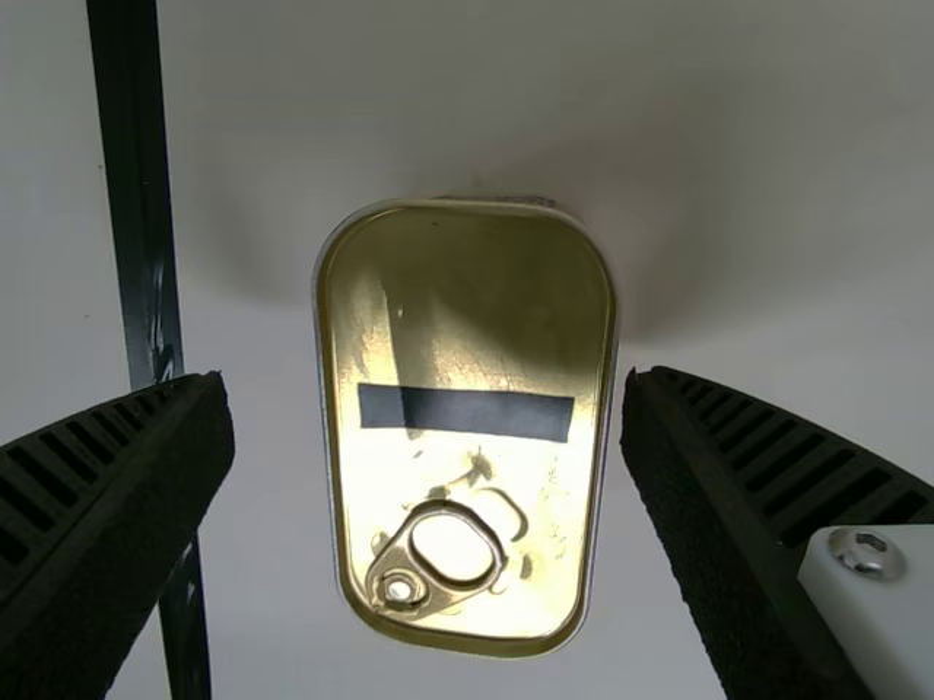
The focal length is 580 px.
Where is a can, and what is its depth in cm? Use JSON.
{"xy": [464, 312], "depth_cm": 10.7}
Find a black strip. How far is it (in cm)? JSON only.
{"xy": [514, 414], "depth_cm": 11.3}
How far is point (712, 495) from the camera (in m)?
0.078
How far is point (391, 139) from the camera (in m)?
0.143
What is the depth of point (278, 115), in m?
0.144
